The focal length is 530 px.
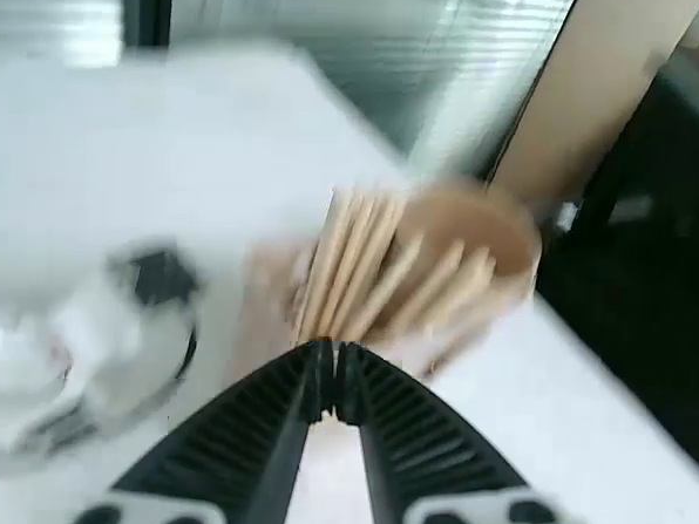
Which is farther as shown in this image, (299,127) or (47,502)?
(299,127)

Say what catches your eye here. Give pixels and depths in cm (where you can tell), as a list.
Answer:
- chopsticks [358, 267]
- cup [475, 236]: 29.4 cm

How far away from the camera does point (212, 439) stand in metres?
0.095

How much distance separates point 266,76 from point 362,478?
488 millimetres

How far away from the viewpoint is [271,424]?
0.327ft

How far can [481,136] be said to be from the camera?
1.173 meters

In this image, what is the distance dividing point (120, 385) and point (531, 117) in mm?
987

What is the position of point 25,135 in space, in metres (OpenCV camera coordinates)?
(-0.282, -0.110, 0.467)

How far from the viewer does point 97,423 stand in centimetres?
32.7

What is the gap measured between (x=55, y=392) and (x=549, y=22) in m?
1.039

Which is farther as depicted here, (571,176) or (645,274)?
(571,176)

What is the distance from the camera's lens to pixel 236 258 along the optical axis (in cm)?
44.4

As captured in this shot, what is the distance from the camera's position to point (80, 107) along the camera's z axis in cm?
51.3

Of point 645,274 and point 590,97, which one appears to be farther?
point 590,97

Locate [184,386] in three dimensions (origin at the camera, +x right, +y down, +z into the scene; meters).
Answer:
(-0.111, 0.084, 0.358)

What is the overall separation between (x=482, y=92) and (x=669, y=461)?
2.670 feet

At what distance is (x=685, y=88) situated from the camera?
1.688 feet

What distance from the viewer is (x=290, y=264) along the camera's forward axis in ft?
0.848
